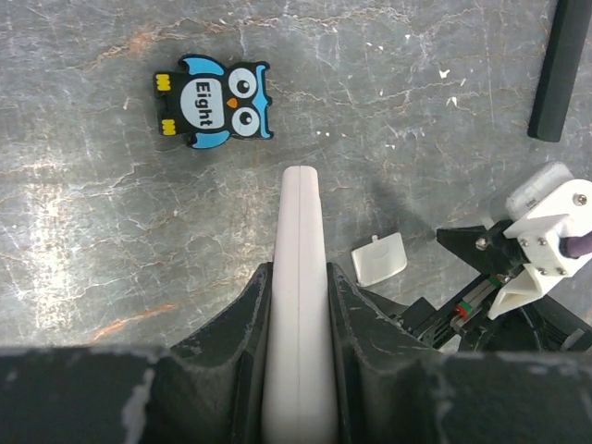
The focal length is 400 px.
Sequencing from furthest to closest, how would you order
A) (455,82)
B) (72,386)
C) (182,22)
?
(455,82)
(182,22)
(72,386)

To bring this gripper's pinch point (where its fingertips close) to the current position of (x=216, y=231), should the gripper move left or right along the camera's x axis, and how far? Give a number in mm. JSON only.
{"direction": "left", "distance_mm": 56}

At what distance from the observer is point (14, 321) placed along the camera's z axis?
0.785 ft

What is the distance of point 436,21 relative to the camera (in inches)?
12.29

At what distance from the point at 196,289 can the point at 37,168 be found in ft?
0.394

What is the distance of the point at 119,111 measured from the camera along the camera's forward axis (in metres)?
0.238

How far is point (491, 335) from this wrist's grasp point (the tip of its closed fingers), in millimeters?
142

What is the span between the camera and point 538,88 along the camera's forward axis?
372 mm

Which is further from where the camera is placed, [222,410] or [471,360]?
[222,410]

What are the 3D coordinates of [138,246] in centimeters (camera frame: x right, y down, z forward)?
(-10.1, 1.6, 25.8)

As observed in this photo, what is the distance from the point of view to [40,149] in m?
0.227

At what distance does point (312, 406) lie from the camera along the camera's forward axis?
0.276 feet

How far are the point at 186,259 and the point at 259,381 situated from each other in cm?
19.7

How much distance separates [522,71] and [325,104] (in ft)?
0.680

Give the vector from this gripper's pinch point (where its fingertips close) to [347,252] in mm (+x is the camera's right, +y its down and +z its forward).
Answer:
(40, 6, 175)

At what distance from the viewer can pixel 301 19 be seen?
26.9 cm

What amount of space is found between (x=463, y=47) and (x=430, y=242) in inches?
6.62

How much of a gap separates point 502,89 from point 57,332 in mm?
399

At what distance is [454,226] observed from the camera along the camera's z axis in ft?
1.201

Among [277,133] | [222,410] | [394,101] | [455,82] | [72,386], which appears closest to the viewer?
[72,386]

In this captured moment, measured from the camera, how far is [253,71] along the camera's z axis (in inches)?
9.70

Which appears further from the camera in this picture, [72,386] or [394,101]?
[394,101]

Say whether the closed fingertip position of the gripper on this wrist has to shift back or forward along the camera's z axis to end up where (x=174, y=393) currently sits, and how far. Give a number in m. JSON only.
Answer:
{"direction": "back", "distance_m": 0.105}

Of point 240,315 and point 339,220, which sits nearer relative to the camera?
point 240,315

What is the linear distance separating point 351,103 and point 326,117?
0.024 metres

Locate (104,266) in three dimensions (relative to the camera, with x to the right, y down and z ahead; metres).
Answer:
(-0.120, 0.028, 0.253)

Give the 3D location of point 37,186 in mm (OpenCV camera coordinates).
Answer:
(-147, -20, 230)
